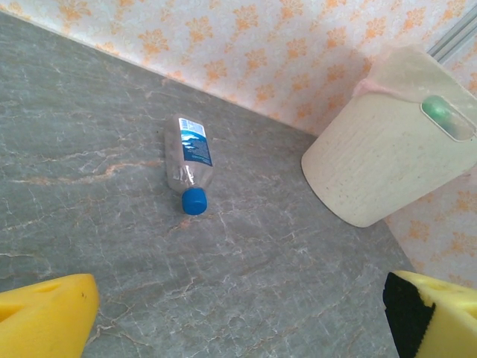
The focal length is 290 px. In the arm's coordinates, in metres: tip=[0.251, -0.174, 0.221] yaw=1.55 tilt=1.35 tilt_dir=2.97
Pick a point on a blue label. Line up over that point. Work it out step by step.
Blue label: pixel (194, 145)
Spot straight below the gripper: below the picture
Offset right in the picture ≈ 0.026 m
Offset up in the picture ≈ 0.279 m
Picture right, in the arm's axes = (cos(yaw), sin(yaw)) = (cos(1.55), sin(1.55)) = (0.021, 1.000)
Picture up, in the arm's axes = (-sin(yaw), cos(yaw)) = (-1.000, 0.021)
Move = offset right × picture right + offset up × picture up = 0.026 × (0.021, 1.000) + 0.279 × (-1.000, 0.021) = (-0.278, 0.032) m
Target = tip + move = (0.251, -0.174) + (-0.278, 0.032) = (-0.027, -0.142) m
Distance to move = √((-0.278)² + 0.032²) = 0.280 m
Lined up already (within 0.02 m)? 0.280 ≥ 0.02, so no
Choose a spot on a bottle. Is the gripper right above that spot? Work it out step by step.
Bottle: pixel (189, 167)
Spot straight below the gripper: below the picture
Offset right in the picture ≈ 0.028 m
Offset up in the picture ≈ 0.238 m
Picture right, in the arm's axes = (cos(yaw), sin(yaw)) = (cos(1.55), sin(1.55)) = (0.021, 1.000)
Picture up, in the arm's axes = (-sin(yaw), cos(yaw)) = (-1.000, 0.021)
Move = offset right × picture right + offset up × picture up = 0.028 × (0.021, 1.000) + 0.238 × (-1.000, 0.021) = (-0.237, 0.033) m
Target = tip + move = (0.251, -0.174) + (-0.237, 0.033) = (0.014, -0.141) m
Distance to move = √((-0.237)² + 0.033²) = 0.239 m
Lined up (within 0.02 m)? 0.239 ≥ 0.02, so no
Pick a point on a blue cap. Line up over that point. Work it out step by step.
Blue cap: pixel (194, 199)
Spot straight below the gripper: below the picture
Offset right in the picture ≈ 0.046 m
Offset up in the picture ≈ 0.200 m
Picture right, in the arm's axes = (cos(yaw), sin(yaw)) = (cos(1.55), sin(1.55)) = (0.021, 1.000)
Picture up, in the arm's axes = (-sin(yaw), cos(yaw)) = (-1.000, 0.021)
Move = offset right × picture right + offset up × picture up = 0.046 × (0.021, 1.000) + 0.200 × (-1.000, 0.021) = (-0.199, 0.050) m
Target = tip + move = (0.251, -0.174) + (-0.199, 0.050) = (0.052, -0.124) m
Distance to move = √((-0.199)² + 0.050²) = 0.205 m
Lined up already (within 0.02 m)? 0.205 ≥ 0.02, so no
